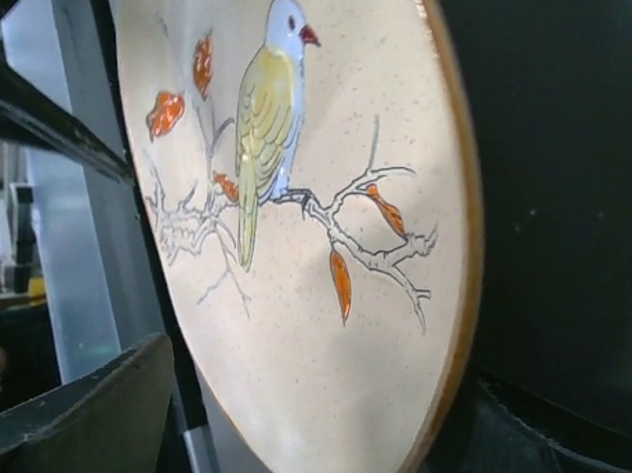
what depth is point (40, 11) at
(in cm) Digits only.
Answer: 62.8
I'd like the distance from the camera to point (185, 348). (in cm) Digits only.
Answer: 34.2
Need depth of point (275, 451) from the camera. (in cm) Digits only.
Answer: 18.2
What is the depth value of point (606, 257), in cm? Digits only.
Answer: 10.6
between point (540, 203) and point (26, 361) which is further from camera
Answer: point (26, 361)
